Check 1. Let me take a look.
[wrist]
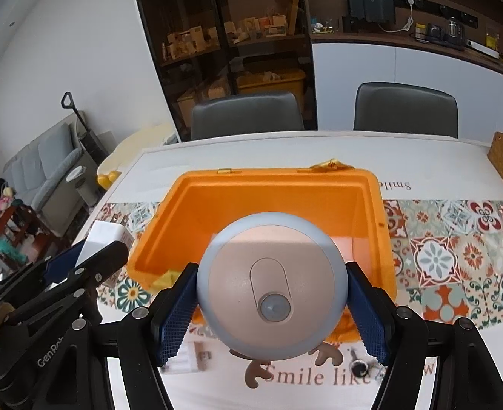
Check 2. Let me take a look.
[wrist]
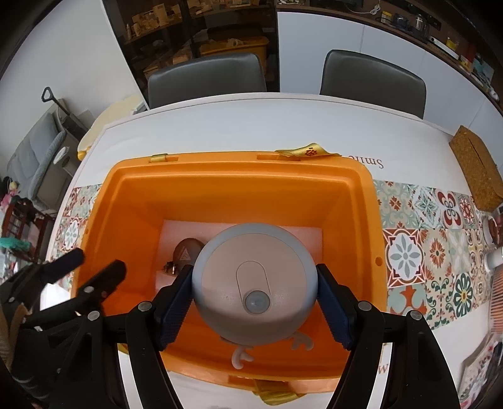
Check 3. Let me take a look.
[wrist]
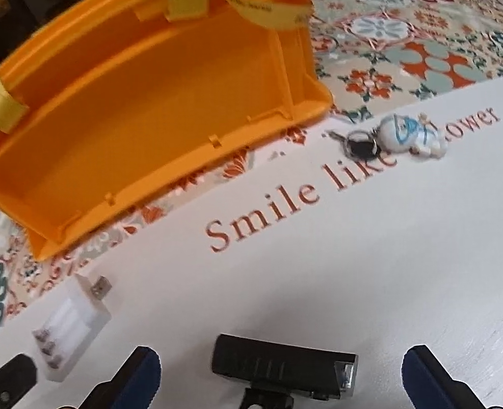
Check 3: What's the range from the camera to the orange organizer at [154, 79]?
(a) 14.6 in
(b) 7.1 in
(b) 7.1 in

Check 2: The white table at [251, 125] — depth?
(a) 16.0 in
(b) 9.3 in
(a) 16.0 in

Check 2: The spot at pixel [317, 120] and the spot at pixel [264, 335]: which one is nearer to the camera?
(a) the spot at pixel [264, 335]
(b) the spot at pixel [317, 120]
(a) the spot at pixel [264, 335]

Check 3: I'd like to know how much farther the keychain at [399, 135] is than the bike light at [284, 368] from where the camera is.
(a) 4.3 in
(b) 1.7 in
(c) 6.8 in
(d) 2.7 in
(d) 2.7 in

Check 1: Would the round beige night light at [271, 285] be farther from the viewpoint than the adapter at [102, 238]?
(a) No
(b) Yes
(a) No

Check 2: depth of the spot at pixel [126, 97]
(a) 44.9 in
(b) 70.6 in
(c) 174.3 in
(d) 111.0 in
(a) 44.9 in

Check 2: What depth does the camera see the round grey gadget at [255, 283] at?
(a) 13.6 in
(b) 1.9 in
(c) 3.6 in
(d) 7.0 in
(c) 3.6 in

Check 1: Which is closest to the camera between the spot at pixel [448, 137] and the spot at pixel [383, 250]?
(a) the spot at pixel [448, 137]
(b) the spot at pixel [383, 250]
(b) the spot at pixel [383, 250]

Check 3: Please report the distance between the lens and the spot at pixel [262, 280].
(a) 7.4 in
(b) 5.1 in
(a) 7.4 in

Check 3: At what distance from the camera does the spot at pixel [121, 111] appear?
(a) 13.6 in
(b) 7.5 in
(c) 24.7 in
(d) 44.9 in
(b) 7.5 in

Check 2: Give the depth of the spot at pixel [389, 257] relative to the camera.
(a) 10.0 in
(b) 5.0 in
(a) 10.0 in

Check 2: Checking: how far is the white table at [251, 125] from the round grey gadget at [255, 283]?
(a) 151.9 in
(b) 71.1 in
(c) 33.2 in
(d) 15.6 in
(d) 15.6 in

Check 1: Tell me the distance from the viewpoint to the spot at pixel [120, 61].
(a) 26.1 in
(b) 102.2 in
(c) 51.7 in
(c) 51.7 in

